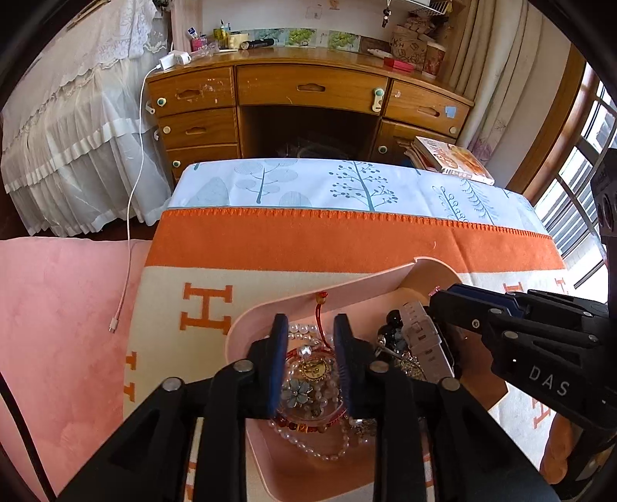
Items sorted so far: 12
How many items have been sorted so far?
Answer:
12 items have been sorted so far.
Could you figure out which of the point at x=145, y=331 and the wooden desk seen at x=309, y=89 is farther away?
Answer:
the wooden desk seen at x=309, y=89
How much distance separates the camera from the blanket seen at x=347, y=239? (in centimetres)
Answer:
23.2 cm
From where this photo was taken, how far away is the pink tray seen at x=347, y=288? (in centimetres)
Answer:
16.0 cm
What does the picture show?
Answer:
A black gripper is over a pink tray of jewelry on a patterned cloth, with a wooden desk in the background.
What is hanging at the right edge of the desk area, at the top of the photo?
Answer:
It is a light-coloured curtain.
Which is the closer of the two, the tree-print sheet seen at x=347, y=189 or the point at x=366, y=254?
Answer:
the point at x=366, y=254
